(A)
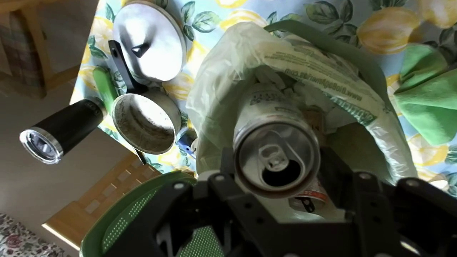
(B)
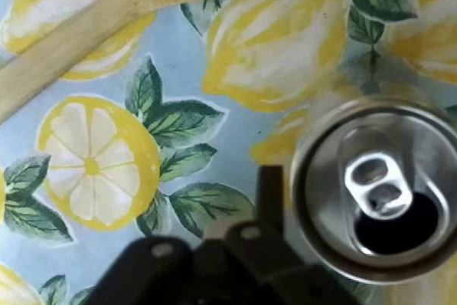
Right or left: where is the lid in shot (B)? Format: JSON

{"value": "right"}

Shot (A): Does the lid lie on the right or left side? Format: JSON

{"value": "left"}

